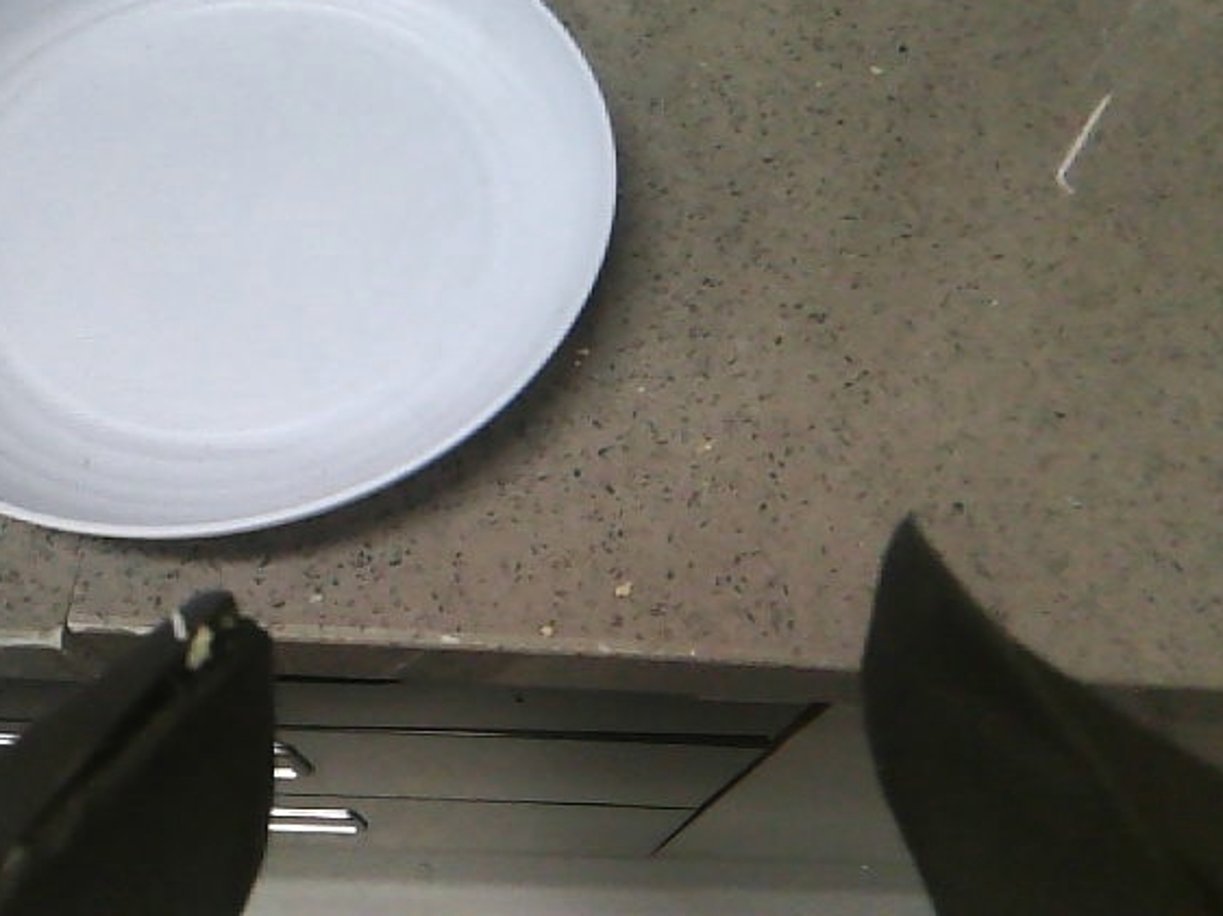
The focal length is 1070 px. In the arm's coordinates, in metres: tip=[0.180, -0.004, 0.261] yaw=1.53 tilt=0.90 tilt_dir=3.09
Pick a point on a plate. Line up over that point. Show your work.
Plate: at (220, 201)
Spot straight below the gripper: (563, 852)
Offset right in the picture ≈ -0.103 m
Offset up in the picture ≈ 0.186 m
Picture right, in the arm's axes = (cos(yaw), sin(yaw)) = (cos(1.53), sin(1.53)) = (0.041, 0.999)
Picture up, in the arm's axes = (-sin(yaw), cos(yaw)) = (-0.999, 0.041)
Move = offset right × picture right + offset up × picture up = -0.103 × (0.041, 0.999) + 0.186 × (-0.999, 0.041) = (-0.190, -0.095) m
New position = tip + move = (0.180, -0.004) + (-0.190, -0.095) = (-0.010, -0.099) m
Length of the move = √((-0.190)² + (-0.095)²) = 0.212 m
Lined up before moving (within 0.02 m)? 0.212 ≥ 0.02, so no
